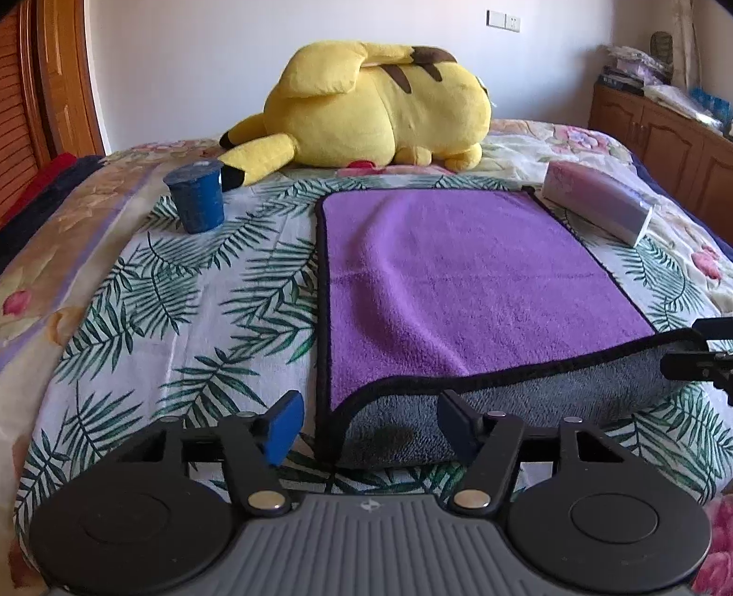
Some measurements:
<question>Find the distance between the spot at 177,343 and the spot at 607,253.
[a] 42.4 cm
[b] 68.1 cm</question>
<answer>a</answer>
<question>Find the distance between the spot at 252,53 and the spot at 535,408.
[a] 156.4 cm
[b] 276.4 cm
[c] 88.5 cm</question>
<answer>a</answer>
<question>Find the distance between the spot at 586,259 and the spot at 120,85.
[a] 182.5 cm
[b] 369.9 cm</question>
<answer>a</answer>
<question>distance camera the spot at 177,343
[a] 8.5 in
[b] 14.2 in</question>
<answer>a</answer>
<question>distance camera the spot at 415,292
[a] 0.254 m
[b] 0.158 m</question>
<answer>a</answer>
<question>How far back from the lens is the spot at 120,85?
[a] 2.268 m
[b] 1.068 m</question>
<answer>b</answer>
